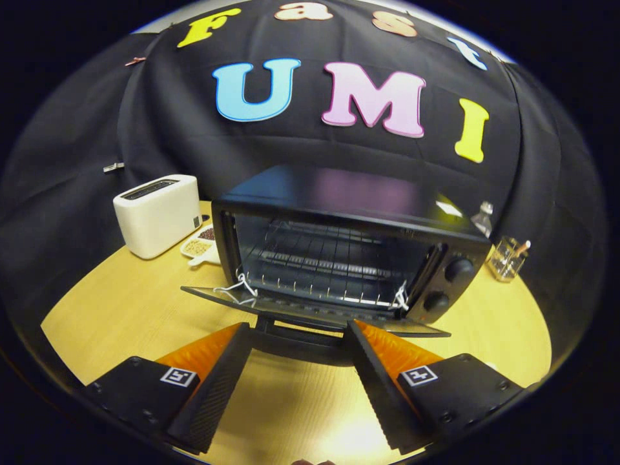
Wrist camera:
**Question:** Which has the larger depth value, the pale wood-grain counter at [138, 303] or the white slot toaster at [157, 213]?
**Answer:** white slot toaster

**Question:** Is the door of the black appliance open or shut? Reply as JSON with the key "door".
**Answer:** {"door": "open"}

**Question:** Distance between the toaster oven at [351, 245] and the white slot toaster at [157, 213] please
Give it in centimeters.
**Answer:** 40.5

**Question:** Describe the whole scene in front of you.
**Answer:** A black toaster oven sits on a light wooden table, with a white toaster to its left and small glass items to its right. Black fabric hangs behind it, decorated with colourful letters. Your two gripper fingers reach in from the bottom of the view.

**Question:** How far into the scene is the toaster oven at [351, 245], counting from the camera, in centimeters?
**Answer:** 39.2

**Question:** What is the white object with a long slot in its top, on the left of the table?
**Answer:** A toaster

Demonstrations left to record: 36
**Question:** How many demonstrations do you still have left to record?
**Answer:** I have 36 demonstrations left to record.

